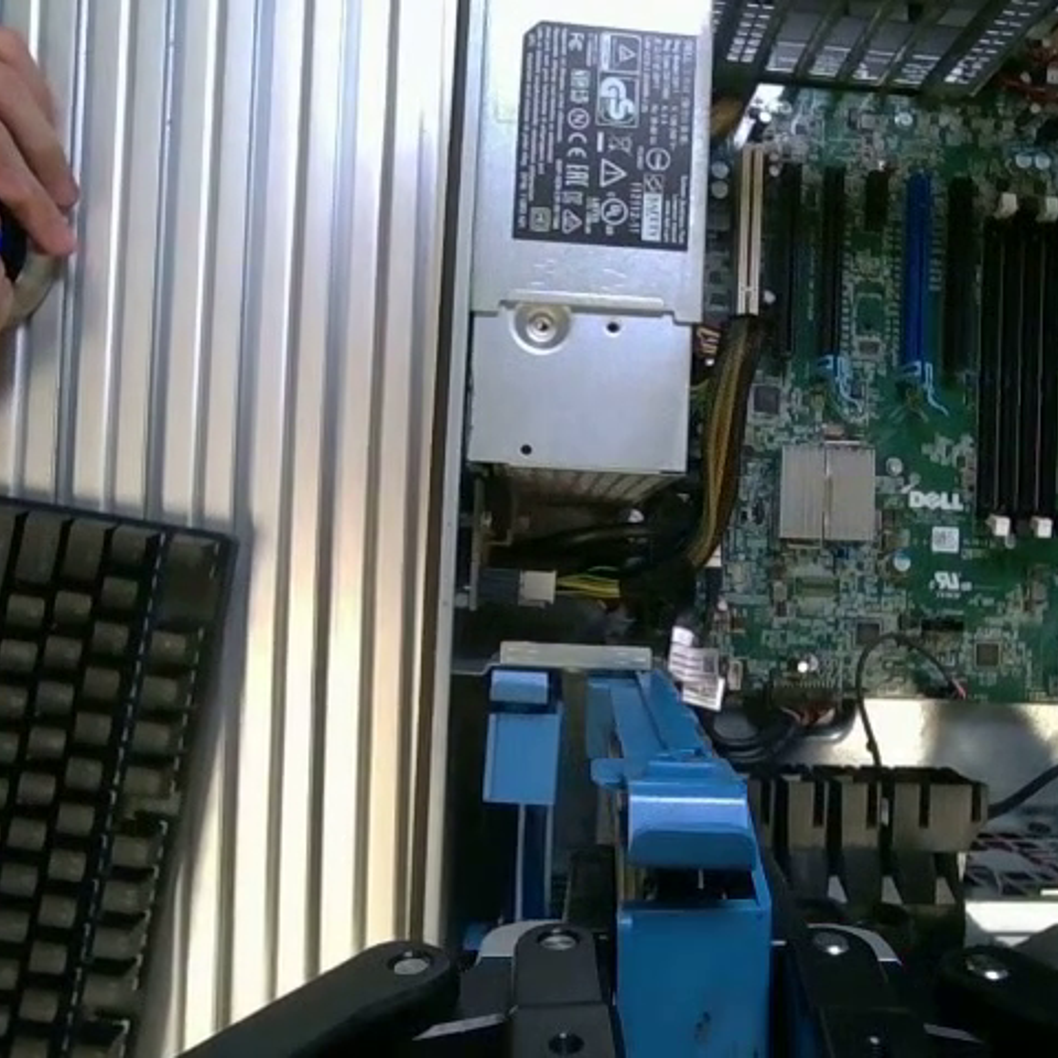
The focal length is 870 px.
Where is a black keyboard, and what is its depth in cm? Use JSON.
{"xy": [60, 638], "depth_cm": 35.8}
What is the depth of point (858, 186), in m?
0.401
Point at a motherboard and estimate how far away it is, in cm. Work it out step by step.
Pixel: (1026, 446)
Edge pixels: (1008, 701), (1013, 83)
Size in pixels = √((1013 - 1008)² + (701 - 83)²) = 618 px
Real size ≈ 29.1 cm
Depth = focal length · real size / size in pixels = 870 · 29.1 / 618 = 41.0 cm
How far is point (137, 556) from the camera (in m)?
0.362
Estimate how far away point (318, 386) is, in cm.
40.6
